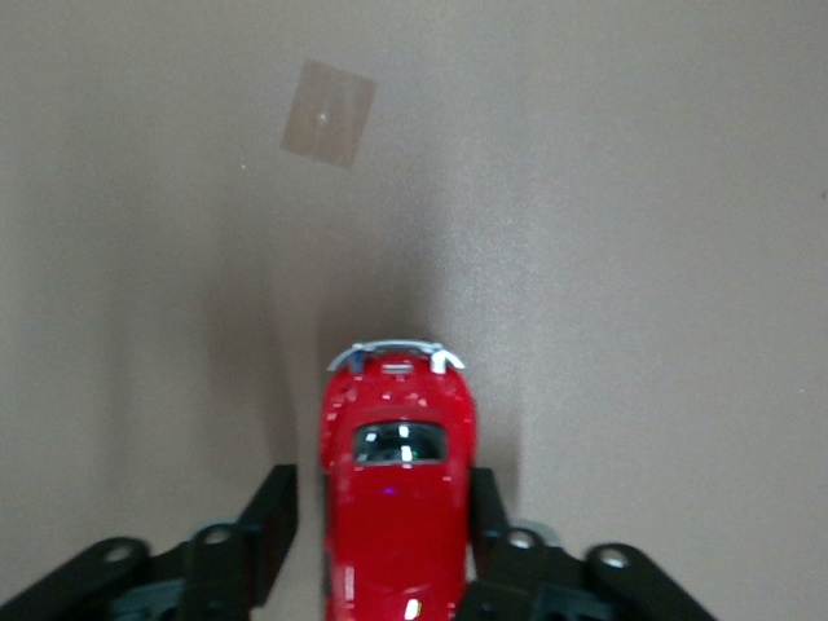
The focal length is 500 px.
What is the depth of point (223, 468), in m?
0.158
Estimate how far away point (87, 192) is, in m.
0.150
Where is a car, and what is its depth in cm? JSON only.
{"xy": [397, 426], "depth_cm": 12.6}
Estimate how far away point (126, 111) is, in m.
0.149
